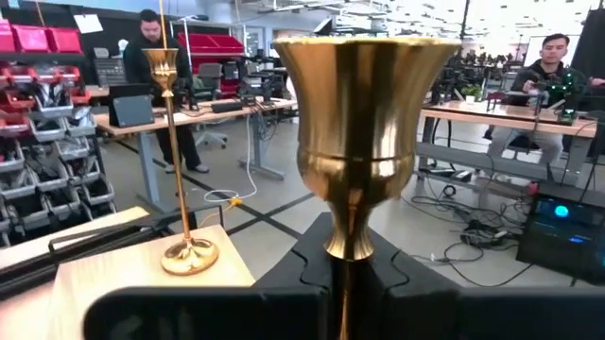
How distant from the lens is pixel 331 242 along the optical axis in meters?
0.08

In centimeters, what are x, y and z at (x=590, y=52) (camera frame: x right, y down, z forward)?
(212.6, -87.7, 224.4)

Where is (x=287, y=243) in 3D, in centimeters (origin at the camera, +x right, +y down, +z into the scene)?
(-9.9, 48.5, 205.9)

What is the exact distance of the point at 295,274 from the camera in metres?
0.06

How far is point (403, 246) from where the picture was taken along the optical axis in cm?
207.7

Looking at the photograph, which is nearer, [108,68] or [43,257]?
[43,257]

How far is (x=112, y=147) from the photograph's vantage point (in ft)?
12.70

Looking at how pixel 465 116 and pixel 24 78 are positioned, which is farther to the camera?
pixel 465 116

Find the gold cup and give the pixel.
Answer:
(359,104)

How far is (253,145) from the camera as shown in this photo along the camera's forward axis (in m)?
3.16

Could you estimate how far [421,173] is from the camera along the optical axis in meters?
2.67

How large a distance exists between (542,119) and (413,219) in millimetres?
1072

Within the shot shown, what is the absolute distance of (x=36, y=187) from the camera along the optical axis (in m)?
1.69

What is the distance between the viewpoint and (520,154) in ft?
8.22

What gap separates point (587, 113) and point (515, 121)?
532 mm

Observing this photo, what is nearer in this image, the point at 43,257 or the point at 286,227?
the point at 43,257

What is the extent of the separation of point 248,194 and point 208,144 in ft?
5.49

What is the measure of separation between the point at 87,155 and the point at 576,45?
3525mm
